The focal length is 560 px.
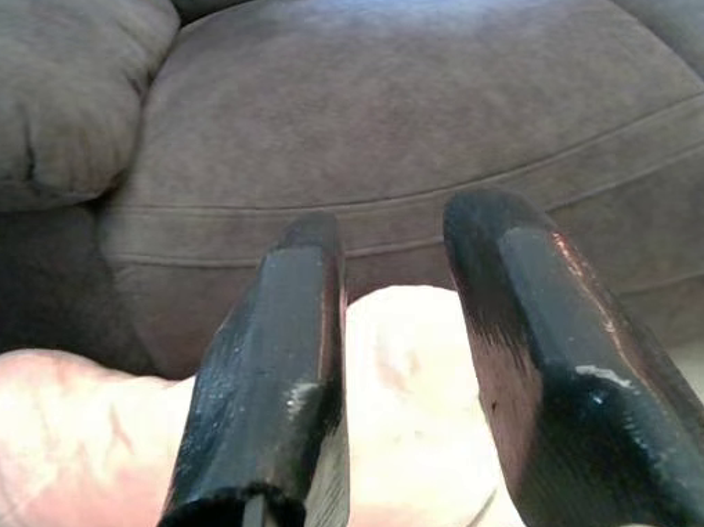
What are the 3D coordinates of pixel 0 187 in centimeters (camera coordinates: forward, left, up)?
(32.8, 21.3, 4.6)

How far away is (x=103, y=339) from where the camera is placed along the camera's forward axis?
1.455 ft

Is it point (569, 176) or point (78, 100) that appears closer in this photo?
point (78, 100)

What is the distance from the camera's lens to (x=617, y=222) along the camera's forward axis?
1.492ft

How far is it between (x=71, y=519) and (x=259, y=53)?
400 mm

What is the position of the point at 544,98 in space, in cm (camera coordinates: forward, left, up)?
(43.0, -15.1, 13.0)

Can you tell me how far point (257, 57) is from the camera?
0.49 metres

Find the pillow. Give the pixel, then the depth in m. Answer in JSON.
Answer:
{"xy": [83, 437], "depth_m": 0.383}

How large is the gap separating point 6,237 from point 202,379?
39.5 centimetres

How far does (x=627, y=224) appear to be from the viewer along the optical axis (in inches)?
18.04

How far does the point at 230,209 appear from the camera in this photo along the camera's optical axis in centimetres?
40.0

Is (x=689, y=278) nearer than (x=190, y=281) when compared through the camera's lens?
No

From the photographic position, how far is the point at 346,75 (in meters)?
0.45

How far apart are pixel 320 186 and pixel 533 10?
27.4 centimetres

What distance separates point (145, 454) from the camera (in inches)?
14.80

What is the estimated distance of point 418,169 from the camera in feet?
1.35

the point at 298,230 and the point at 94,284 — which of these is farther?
the point at 94,284

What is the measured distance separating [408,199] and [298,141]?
3.72 inches
